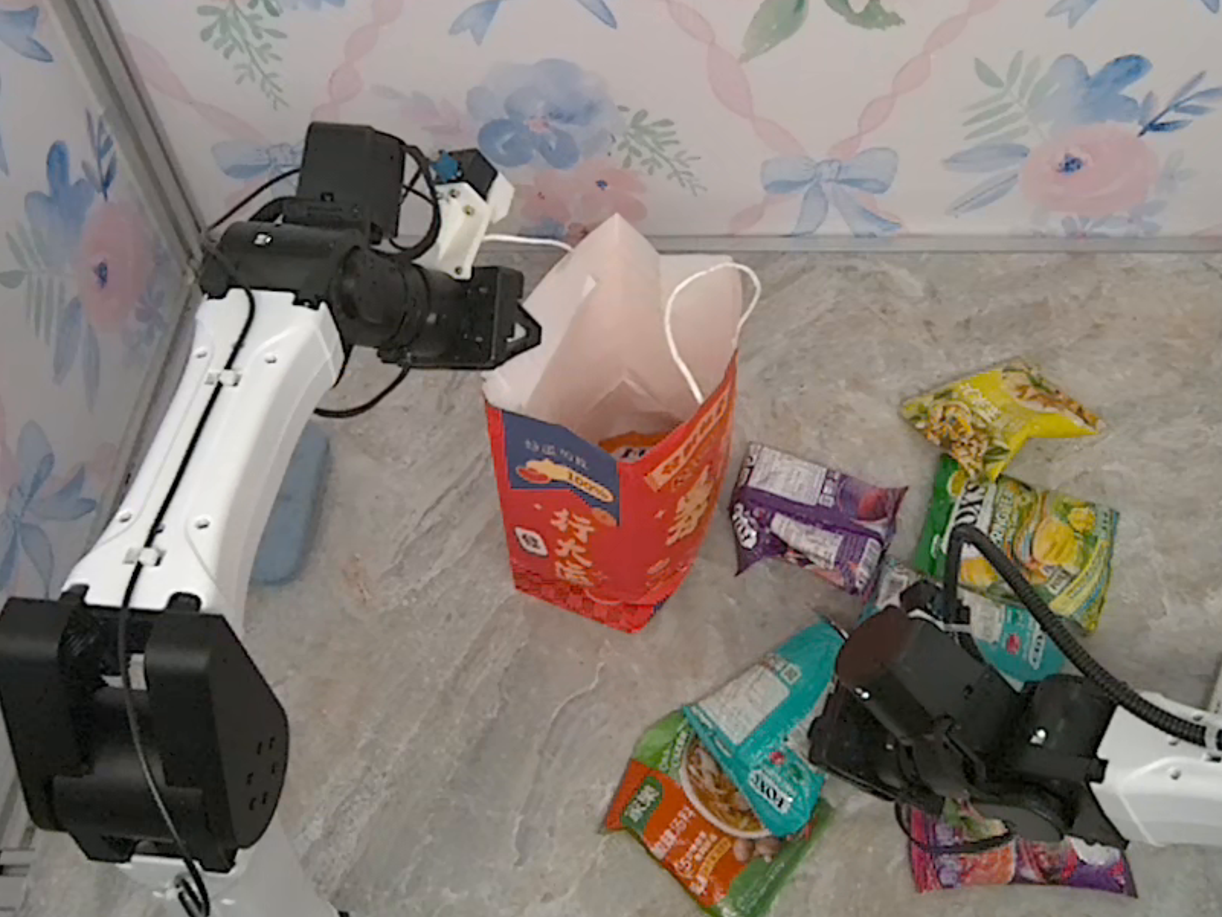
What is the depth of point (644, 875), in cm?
82.7
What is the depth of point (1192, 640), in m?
0.95
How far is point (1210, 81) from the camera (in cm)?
111.8
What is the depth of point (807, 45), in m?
1.08
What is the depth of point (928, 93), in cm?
112.3
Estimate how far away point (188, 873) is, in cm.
51.6
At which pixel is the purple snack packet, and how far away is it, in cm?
(820, 522), 97.1 cm
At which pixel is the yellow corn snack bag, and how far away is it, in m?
(983, 421), 1.043 m
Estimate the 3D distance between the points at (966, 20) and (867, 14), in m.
0.09
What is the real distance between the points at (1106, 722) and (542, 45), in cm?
77.0
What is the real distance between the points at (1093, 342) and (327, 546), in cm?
76.8
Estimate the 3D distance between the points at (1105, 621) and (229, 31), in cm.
94.7
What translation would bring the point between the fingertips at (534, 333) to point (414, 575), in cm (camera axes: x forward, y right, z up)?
14.3, -12.2, -20.6
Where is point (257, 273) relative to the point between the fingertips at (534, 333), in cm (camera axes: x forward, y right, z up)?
-25.8, -11.1, 2.4
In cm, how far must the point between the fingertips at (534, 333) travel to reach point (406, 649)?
29.9
